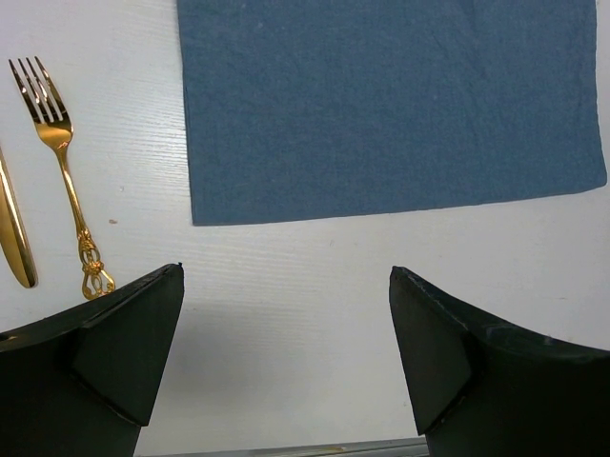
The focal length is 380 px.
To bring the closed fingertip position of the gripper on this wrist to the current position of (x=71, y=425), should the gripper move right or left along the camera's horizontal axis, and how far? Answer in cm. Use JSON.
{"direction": "left", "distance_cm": 4.3}

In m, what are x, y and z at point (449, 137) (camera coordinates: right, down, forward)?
(0.162, -0.101, 0.398)

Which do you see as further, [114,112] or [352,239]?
[352,239]

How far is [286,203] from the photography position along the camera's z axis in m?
0.356

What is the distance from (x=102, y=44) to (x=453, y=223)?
0.377m

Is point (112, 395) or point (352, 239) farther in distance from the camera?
point (352, 239)

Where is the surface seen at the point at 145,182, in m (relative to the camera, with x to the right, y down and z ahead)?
(-0.133, -0.044, 0.325)

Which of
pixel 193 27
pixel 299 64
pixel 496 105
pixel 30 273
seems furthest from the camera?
pixel 496 105

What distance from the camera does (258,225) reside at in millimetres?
352

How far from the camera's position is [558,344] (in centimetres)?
7.4

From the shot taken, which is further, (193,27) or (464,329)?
(193,27)

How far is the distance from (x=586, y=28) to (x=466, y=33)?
16.9 cm

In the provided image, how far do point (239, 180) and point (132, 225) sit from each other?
102 millimetres

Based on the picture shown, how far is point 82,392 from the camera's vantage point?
3.23 inches

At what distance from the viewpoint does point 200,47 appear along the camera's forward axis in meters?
0.331

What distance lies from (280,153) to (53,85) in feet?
0.646

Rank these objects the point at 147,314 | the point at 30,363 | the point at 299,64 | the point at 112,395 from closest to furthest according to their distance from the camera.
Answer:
the point at 30,363, the point at 112,395, the point at 147,314, the point at 299,64

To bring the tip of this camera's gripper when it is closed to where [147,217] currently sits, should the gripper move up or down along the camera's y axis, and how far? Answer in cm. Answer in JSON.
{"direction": "up", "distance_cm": 3.0}

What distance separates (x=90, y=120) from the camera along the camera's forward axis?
0.313m

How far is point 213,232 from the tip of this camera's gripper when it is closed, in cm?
20.5

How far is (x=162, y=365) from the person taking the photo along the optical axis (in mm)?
130

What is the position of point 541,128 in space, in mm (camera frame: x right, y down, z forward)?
(283, -121, 429)

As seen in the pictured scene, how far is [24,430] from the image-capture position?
0.223 ft

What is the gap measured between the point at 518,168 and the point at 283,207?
27.8cm

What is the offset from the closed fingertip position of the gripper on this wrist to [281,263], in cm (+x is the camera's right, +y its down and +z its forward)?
(-1.0, 1.3, 20.8)

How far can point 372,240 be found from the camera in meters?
0.381

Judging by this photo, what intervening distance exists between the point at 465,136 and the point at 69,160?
0.387 metres
